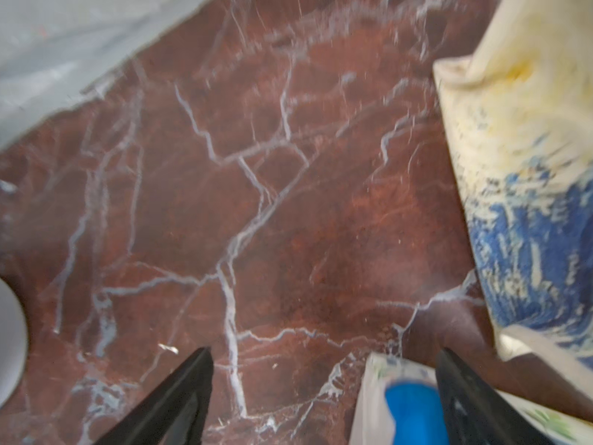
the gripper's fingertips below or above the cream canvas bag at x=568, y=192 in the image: below
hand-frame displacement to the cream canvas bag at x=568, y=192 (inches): 4 right, 2 up and 1 forward
